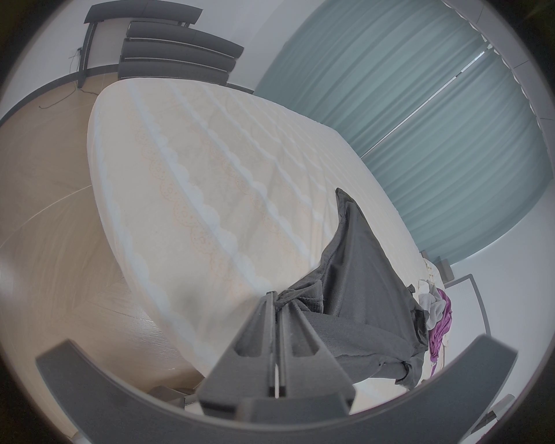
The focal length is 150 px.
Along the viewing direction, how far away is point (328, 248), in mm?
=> 215 mm.
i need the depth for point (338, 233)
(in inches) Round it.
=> 10 in.
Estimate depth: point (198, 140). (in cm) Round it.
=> 17 cm.
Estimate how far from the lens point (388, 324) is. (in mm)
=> 217 mm.
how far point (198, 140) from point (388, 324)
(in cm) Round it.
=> 45 cm.
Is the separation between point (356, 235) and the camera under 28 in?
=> Yes.
